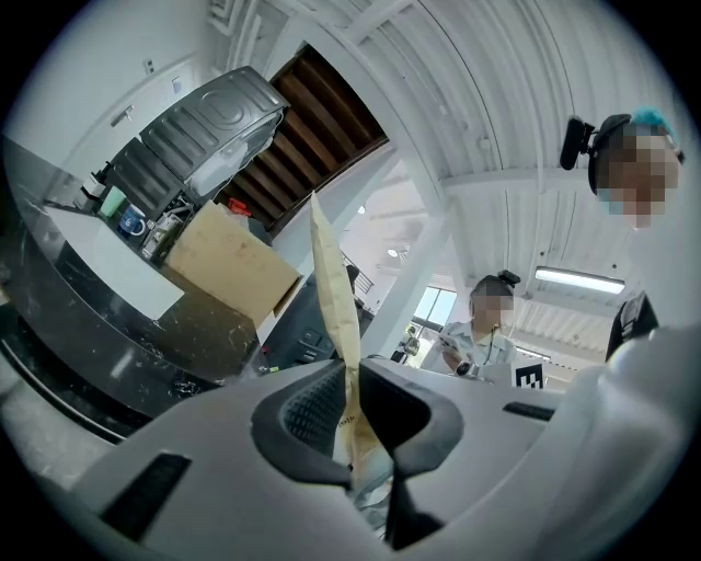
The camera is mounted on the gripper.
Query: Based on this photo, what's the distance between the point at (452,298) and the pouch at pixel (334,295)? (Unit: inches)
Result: 204.4 in
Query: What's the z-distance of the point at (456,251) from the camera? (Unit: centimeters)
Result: 198.7 cm
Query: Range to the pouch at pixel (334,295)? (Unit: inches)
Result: 4.3 in
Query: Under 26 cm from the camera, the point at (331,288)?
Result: yes
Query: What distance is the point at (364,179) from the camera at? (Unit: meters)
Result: 1.271 m
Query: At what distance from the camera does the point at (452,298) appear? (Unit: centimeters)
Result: 433.3 cm
